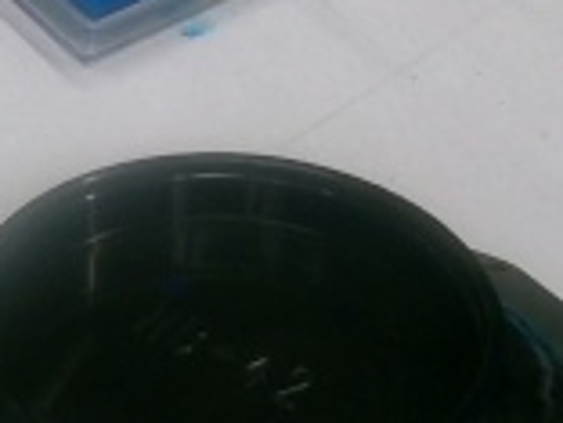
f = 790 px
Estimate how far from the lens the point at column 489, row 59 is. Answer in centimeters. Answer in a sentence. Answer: The camera sees the point at column 489, row 59 at a depth of 26.9 centimeters.
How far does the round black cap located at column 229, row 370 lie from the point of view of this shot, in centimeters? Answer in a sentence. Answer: Measured from the camera, the round black cap located at column 229, row 370 is 10.3 centimeters away.
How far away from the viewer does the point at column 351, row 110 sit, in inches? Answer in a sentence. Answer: The range from the camera to the point at column 351, row 110 is 9.1 inches.
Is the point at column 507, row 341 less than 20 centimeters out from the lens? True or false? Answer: true
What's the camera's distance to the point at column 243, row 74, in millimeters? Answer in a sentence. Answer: The distance between the lens and the point at column 243, row 74 is 225 millimeters.
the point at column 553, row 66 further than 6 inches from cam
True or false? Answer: true
